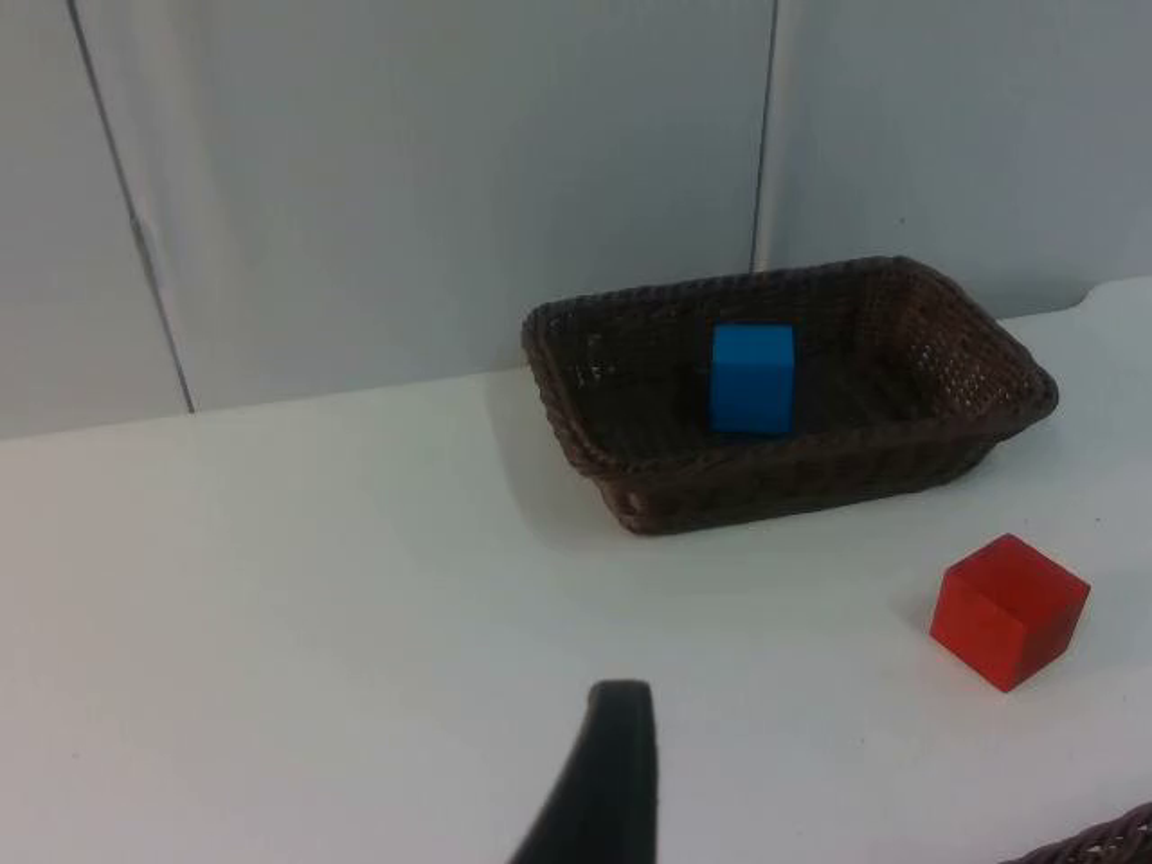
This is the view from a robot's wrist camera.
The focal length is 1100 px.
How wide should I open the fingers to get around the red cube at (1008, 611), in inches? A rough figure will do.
3 inches
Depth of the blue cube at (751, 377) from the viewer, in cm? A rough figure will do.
67 centimeters
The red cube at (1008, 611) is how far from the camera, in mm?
532 millimeters
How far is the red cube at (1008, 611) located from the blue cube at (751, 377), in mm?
208 millimeters
